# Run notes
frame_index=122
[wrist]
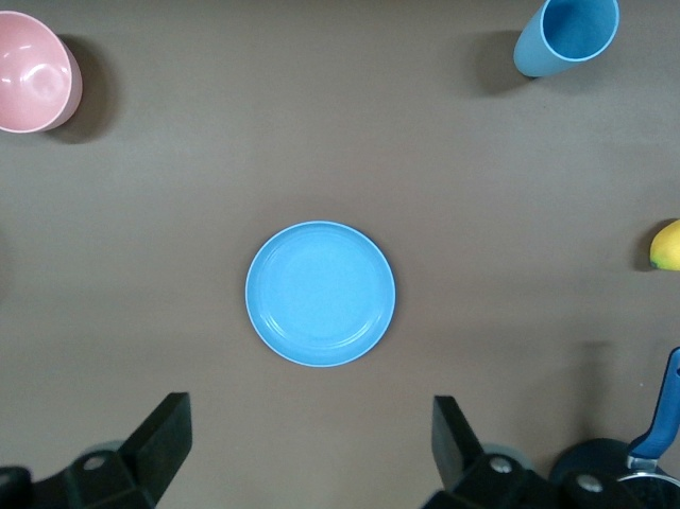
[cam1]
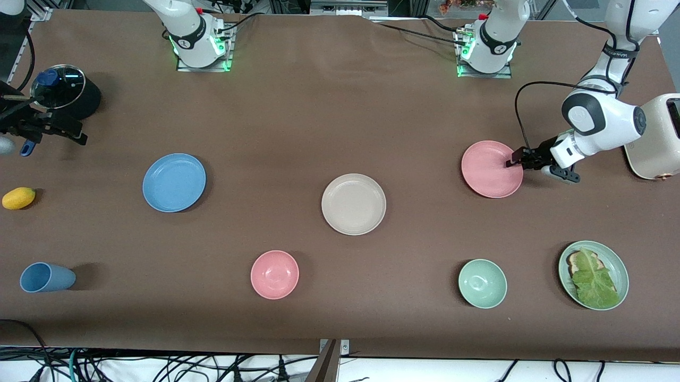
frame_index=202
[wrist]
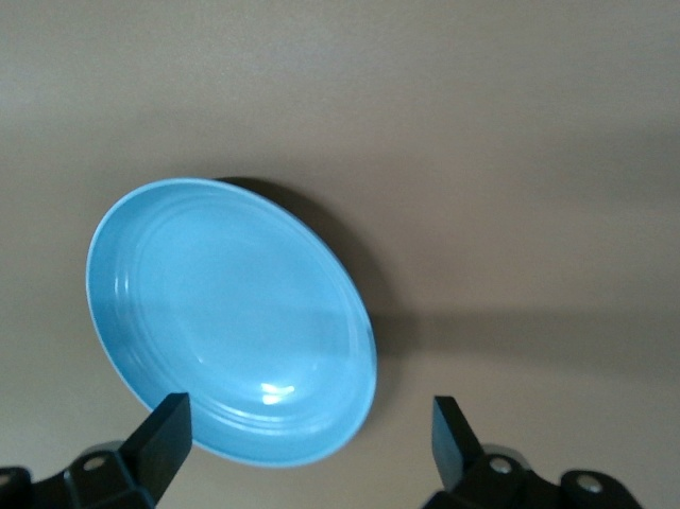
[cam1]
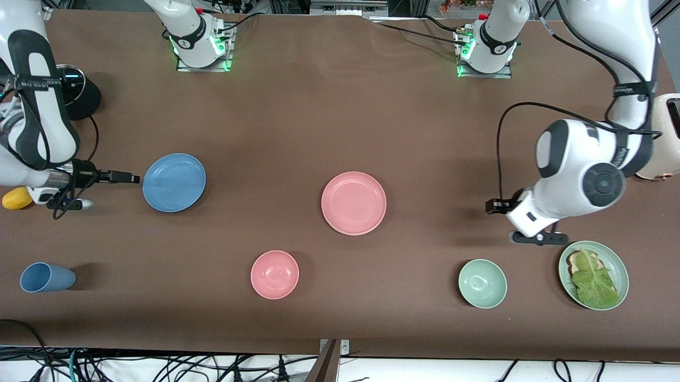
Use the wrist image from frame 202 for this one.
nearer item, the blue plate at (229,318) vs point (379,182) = point (379,182)
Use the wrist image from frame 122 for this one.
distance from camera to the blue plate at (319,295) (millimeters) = 567
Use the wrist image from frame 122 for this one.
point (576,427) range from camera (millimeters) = 595
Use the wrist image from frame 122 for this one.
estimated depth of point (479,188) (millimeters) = 545
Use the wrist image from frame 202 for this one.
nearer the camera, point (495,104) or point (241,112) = point (495,104)
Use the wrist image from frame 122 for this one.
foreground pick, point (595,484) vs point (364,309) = point (595,484)
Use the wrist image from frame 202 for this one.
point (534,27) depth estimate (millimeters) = 169
